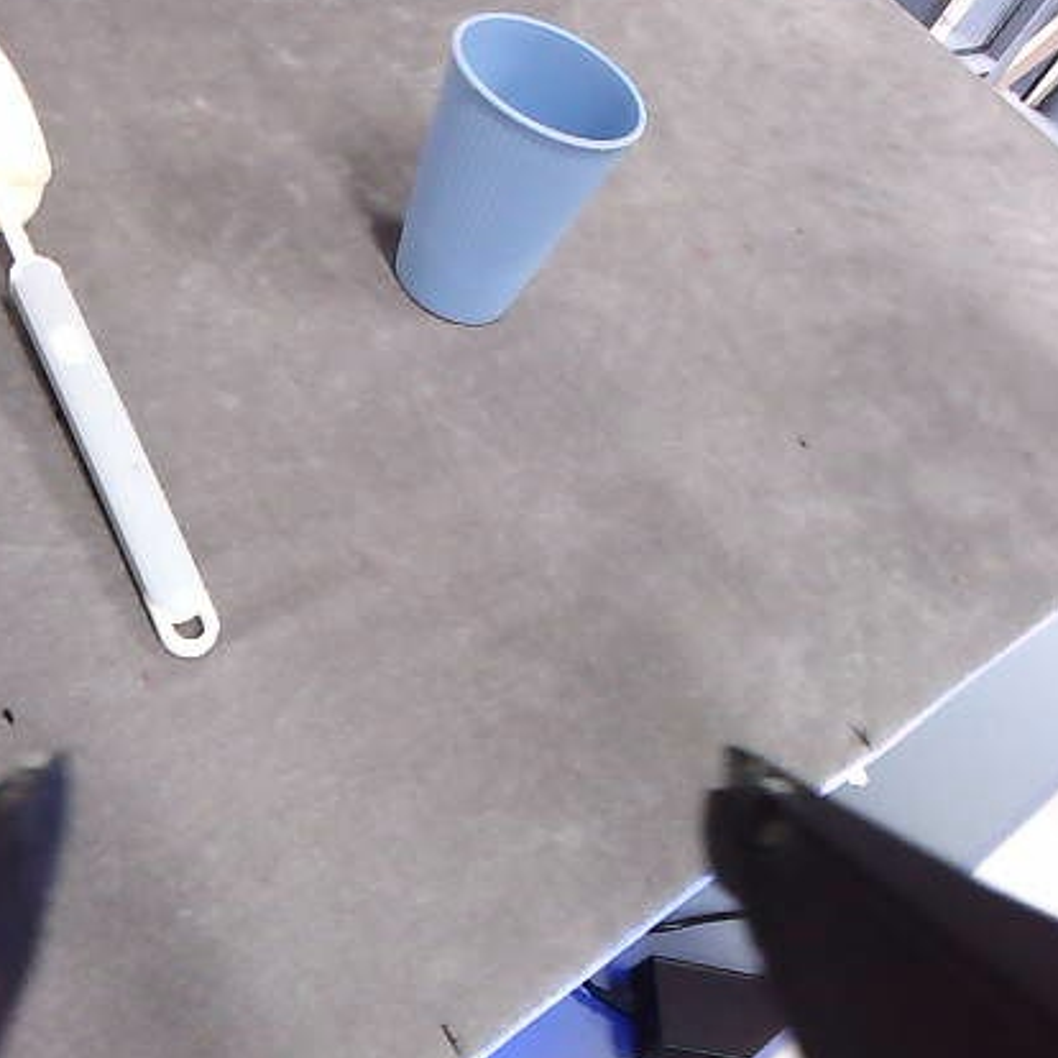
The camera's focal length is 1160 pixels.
[request] In the photo, does the brush handle at (123, 476) lie right or left of the cup at (537, 93)?
[reply] Left.
[request] Compared with 3.9 cm, is the cup at (537, 93) narrower?
[reply] No.
[request] Is the cup at (537, 93) down or up from the brush handle at (123, 476) as it appears in the image?
[reply] Up.
